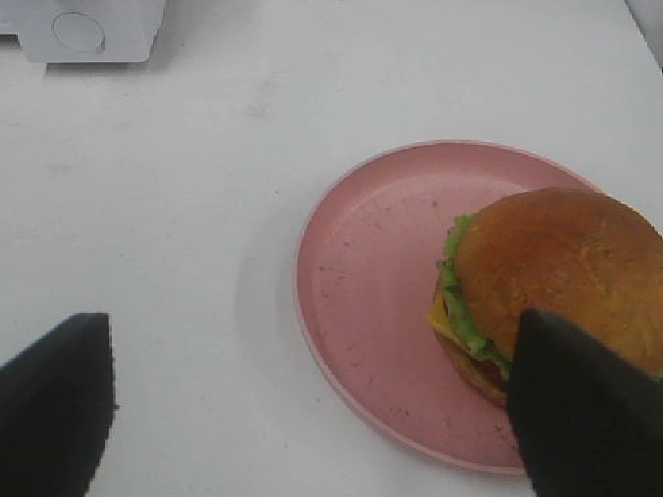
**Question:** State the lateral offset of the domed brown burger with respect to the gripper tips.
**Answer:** Right by 114 millimetres.

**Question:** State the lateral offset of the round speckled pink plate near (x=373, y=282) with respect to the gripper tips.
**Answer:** Right by 42 millimetres.

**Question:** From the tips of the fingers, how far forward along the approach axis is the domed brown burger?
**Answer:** Approx. 161 millimetres.

